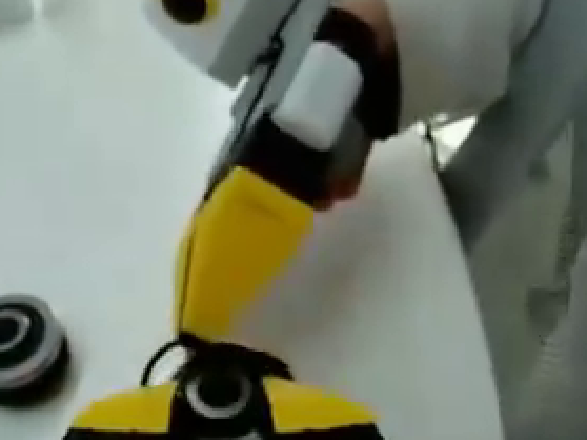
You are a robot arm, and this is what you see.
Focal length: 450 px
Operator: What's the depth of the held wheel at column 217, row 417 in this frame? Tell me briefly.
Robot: About 11.6 cm.
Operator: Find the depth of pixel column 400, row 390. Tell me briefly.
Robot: Looks like 15.1 cm.
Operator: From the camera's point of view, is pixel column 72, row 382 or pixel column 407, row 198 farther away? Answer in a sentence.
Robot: Pixel column 407, row 198 sits farther back.
